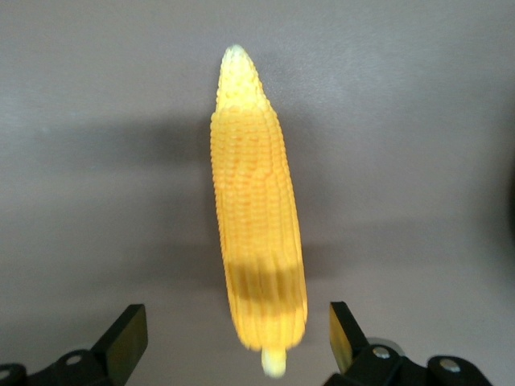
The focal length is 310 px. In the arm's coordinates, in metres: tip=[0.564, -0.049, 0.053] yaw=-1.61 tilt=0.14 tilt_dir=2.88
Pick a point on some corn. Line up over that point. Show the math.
Corn: pixel (256, 209)
Where the gripper would land: (241, 291)
Gap right in the picture ≈ 0.009 m
Gap up in the picture ≈ 0.049 m
Picture right, in the arm's axes = (cos(yaw), sin(yaw)) = (cos(-1.61), sin(-1.61)) = (-0.039, -0.999)
Picture up, in the arm's axes = (-sin(yaw), cos(yaw)) = (0.999, -0.039)
Move = gap right × picture right + gap up × picture up = 0.009 × (-0.039, -0.999) + 0.049 × (0.999, -0.039) = (0.049, -0.011) m
Goal = tip + move = (0.564, -0.049) + (0.049, -0.011) = (0.613, -0.060) m
Distance to move = √(0.049² + (-0.011)²) = 0.050 m
Lined up to begin with (within 0.02 m)? 0.050 ≥ 0.02, so no
